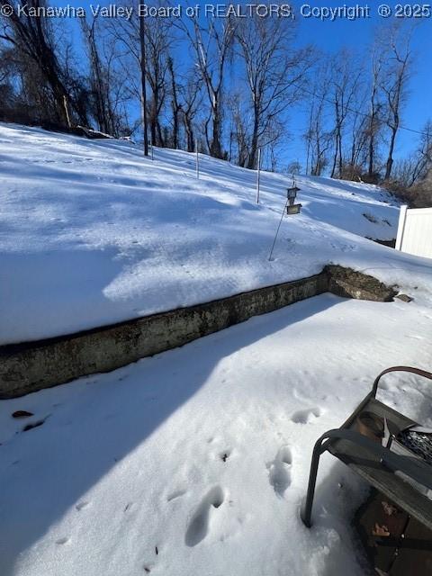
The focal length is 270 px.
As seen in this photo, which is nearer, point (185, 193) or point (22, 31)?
point (185, 193)

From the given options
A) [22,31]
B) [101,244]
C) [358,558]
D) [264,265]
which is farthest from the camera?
[22,31]

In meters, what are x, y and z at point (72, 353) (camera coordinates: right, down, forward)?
(-1.18, 0.54, 2.23)

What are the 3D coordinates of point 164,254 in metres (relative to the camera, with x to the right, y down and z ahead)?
(-0.68, -0.44, 3.56)

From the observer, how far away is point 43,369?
6.97ft

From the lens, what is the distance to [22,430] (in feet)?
6.11

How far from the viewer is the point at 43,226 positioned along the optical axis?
3289 millimetres

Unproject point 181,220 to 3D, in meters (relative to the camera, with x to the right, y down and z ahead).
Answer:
(-0.60, -1.16, 4.68)

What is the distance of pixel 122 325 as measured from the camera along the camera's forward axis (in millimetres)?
2453

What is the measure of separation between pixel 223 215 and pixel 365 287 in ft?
9.56

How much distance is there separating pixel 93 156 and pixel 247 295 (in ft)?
25.6

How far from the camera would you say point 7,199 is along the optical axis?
3689mm

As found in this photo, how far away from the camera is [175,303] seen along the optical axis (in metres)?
2.83

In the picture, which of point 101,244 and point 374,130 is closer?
point 101,244

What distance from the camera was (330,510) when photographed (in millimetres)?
1392

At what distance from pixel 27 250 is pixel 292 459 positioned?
299 centimetres

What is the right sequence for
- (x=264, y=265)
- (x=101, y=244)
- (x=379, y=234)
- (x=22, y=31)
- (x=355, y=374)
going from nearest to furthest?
1. (x=355, y=374)
2. (x=101, y=244)
3. (x=264, y=265)
4. (x=379, y=234)
5. (x=22, y=31)

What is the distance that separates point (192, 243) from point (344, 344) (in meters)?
2.40

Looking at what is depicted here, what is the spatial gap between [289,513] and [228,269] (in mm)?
2747

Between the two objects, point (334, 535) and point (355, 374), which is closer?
point (334, 535)

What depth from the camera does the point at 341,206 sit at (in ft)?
36.9

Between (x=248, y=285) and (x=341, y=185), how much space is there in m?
15.7

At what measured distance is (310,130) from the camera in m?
28.2
